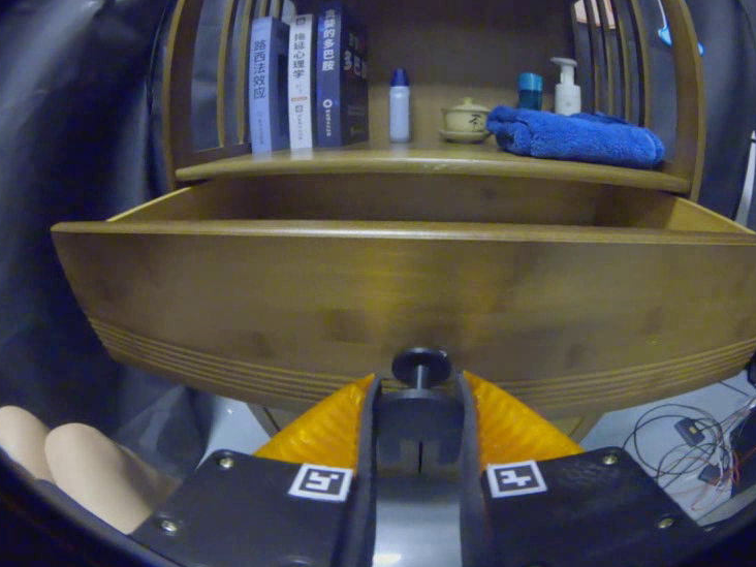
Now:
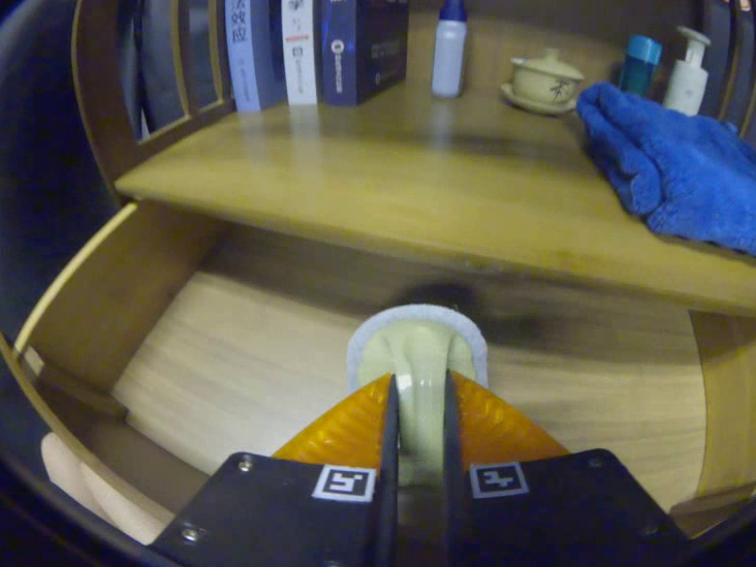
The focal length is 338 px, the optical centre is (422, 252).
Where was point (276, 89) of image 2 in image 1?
[281, 138]
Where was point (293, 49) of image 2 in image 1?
[296, 106]
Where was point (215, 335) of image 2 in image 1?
hidden
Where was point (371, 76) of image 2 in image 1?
[348, 129]
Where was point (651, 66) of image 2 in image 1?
[537, 93]
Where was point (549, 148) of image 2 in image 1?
[477, 155]
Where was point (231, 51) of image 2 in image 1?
[252, 105]
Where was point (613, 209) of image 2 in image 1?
[514, 156]
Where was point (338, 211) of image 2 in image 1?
[351, 159]
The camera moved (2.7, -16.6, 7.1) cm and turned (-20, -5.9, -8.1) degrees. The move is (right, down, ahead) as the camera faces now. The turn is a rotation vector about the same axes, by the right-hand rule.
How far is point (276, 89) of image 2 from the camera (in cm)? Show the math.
Same point in image 1: (281, 138)
Lens distortion: too large to triangulate
Depth by eye ≈ 29.4 cm
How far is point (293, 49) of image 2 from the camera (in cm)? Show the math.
Same point in image 1: (296, 106)
Lens distortion: too large to triangulate
Depth by eye ≈ 25.5 cm
